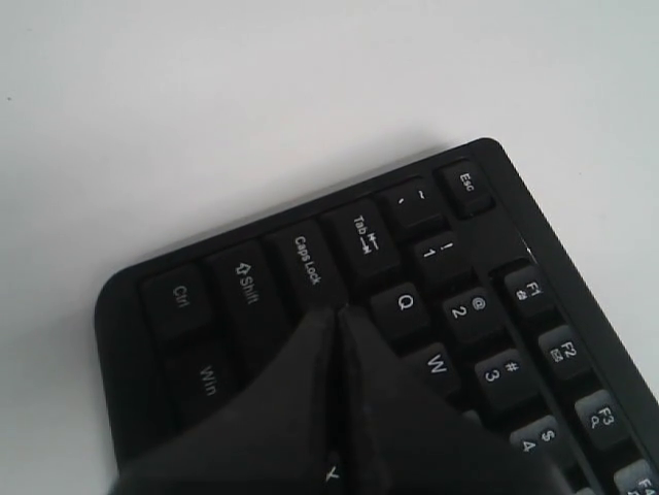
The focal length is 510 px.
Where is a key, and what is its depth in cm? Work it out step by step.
Location: (175, 296)
Opposite edges: (165, 273), (188, 331)
Size in pixels = √((188 − 165)² + (331 − 273)²) = 62 px
Real size ≈ 1.9 cm
Distance from the camera = focal length × real size / size in pixels = 510 × 1.9 / 62 = 15.6 cm
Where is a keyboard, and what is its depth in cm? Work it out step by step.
Location: (443, 244)
Opposite edges: (101, 292), (606, 321)
Size in pixels = √((606 − 101)² + (321 − 292)²) = 506 px
Real size ≈ 14.9 cm
Distance from the camera = focal length × real size / size in pixels = 510 × 14.9 / 506 = 15.0 cm
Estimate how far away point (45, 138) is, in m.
0.18
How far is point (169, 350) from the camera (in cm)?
14.3
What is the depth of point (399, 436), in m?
0.06
